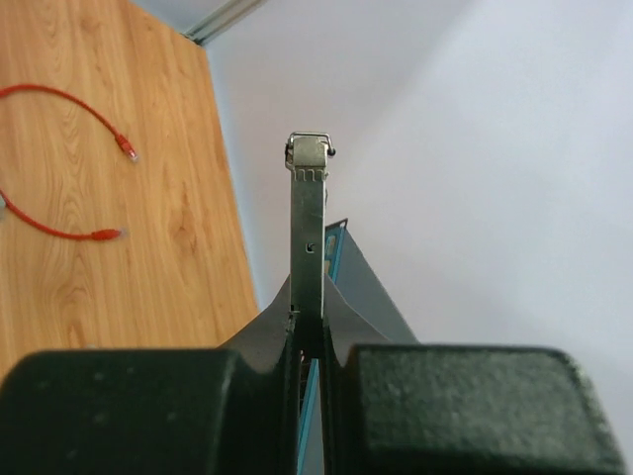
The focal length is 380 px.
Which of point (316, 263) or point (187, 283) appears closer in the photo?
point (316, 263)

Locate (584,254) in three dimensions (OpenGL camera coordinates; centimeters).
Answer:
(37.4, -2.6, -52.1)

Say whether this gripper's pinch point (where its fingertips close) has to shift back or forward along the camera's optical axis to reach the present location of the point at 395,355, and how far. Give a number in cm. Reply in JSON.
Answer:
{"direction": "back", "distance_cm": 11.4}

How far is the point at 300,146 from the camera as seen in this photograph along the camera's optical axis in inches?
3.82

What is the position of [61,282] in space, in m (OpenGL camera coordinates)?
(-0.287, -0.054, -0.436)

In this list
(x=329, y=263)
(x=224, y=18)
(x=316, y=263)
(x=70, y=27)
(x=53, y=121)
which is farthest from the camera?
(x=224, y=18)

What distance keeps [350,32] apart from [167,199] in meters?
0.448

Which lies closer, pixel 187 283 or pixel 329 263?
pixel 329 263

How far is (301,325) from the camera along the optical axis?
0.109 metres

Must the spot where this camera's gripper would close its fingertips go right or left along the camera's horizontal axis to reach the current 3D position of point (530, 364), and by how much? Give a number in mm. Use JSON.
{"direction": "right", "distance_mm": 20}

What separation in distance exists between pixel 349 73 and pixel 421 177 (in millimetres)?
241

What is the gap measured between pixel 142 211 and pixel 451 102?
1.675 feet

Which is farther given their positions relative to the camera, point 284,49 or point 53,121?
point 284,49

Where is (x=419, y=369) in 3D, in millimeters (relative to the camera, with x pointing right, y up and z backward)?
(9, -12, -33)

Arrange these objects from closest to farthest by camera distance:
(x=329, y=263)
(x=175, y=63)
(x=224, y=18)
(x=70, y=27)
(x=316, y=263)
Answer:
1. (x=316, y=263)
2. (x=329, y=263)
3. (x=70, y=27)
4. (x=175, y=63)
5. (x=224, y=18)

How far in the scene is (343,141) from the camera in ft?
2.287

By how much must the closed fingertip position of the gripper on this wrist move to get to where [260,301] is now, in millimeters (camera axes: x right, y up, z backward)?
(-99, -107, -594)

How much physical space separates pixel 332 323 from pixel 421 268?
1.813 ft

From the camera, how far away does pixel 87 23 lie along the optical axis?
0.577 meters

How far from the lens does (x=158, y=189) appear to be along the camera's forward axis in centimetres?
60.5

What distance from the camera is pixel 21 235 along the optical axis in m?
0.414

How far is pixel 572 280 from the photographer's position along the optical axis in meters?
0.526

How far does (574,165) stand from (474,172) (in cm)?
13.1

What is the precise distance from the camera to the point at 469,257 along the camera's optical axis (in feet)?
1.934

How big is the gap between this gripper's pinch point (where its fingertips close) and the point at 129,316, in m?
0.430

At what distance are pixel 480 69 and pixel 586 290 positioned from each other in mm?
362

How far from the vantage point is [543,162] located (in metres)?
0.551
